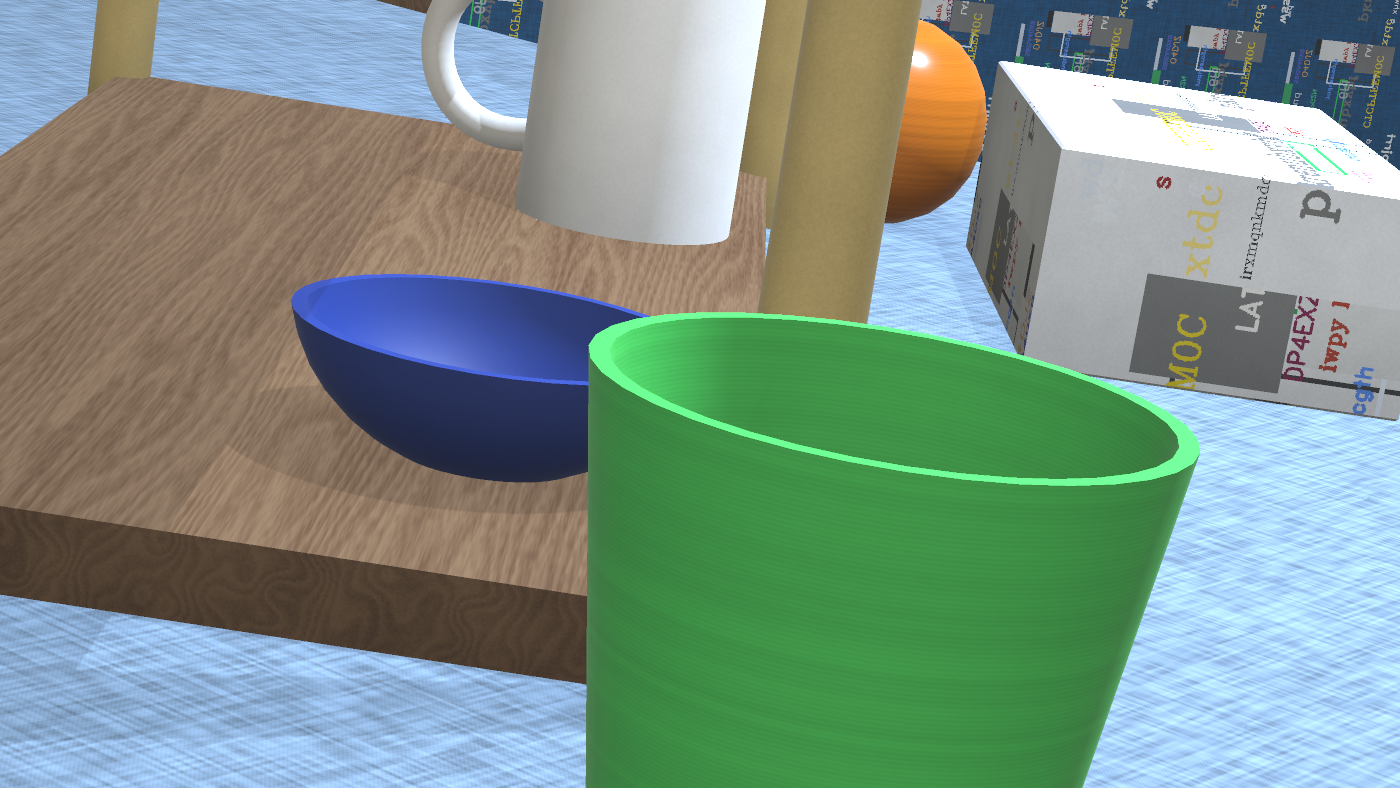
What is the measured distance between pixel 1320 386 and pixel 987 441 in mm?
465

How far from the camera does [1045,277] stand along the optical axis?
932mm

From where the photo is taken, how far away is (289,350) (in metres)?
0.75

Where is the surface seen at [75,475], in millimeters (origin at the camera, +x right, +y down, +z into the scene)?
(-122, 16, 628)

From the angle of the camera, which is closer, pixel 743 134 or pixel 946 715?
pixel 946 715

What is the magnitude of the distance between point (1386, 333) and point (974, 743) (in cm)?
53.3

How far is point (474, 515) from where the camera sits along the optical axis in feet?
2.11

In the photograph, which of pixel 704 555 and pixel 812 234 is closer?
pixel 704 555

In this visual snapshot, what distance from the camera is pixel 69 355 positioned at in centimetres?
71.6

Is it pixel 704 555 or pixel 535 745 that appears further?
pixel 535 745

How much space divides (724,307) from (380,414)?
0.23 metres

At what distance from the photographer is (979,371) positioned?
19.54 inches

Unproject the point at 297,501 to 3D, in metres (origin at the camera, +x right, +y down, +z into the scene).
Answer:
(-0.079, 0.021, 0.634)

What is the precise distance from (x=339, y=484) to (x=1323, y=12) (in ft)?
14.51

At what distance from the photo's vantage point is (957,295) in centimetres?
102.7

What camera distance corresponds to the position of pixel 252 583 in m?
0.60

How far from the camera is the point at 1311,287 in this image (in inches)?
36.75
